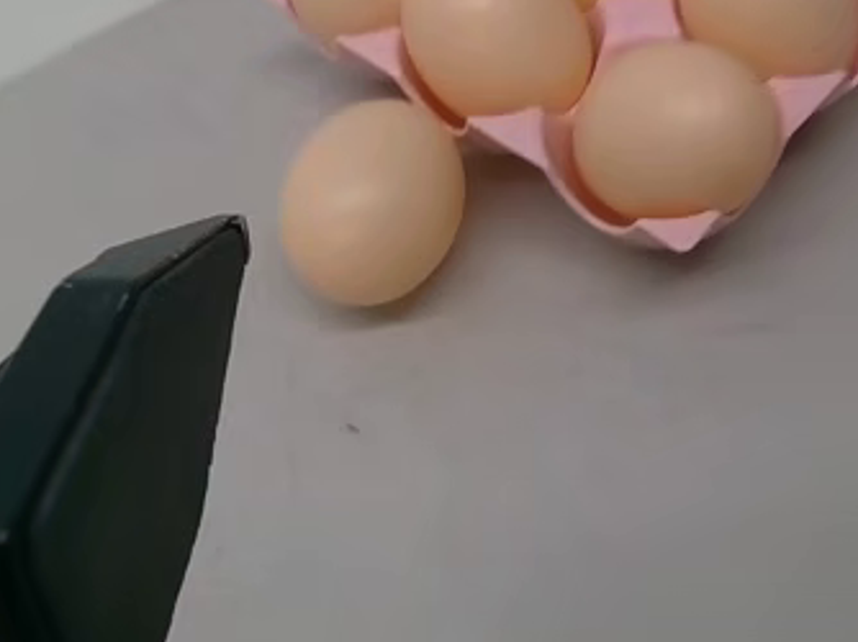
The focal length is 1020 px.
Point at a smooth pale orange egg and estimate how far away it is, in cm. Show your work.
Pixel: (497, 37)
Edge pixels: (405, 33), (584, 18)
Size in the image = √((584 − 405)² + (33 − 18)²) = 180 px
True size ≈ 3.9 cm
Depth = focal length × true size / size in the image = 1020 × 3.9 / 180 = 22.1 cm
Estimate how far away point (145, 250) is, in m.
0.09
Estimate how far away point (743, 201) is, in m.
0.20
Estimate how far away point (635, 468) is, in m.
0.18
